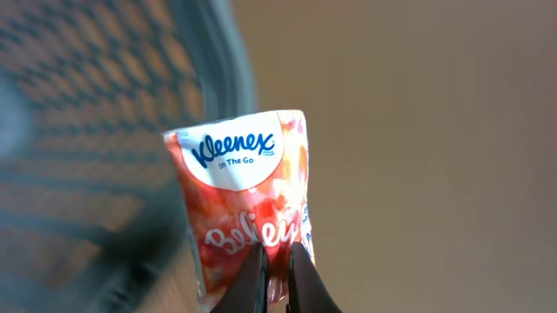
Judging by depth only, is the spot at column 234, row 259 nearer to the viewer than the spot at column 497, row 134?
yes
Could you check which is nearer to the camera, the spot at column 16, row 97 or the spot at column 191, row 139?
the spot at column 191, row 139
Is it the spot at column 256, row 156 or the spot at column 468, row 109 that's closer to the camera?
the spot at column 256, row 156
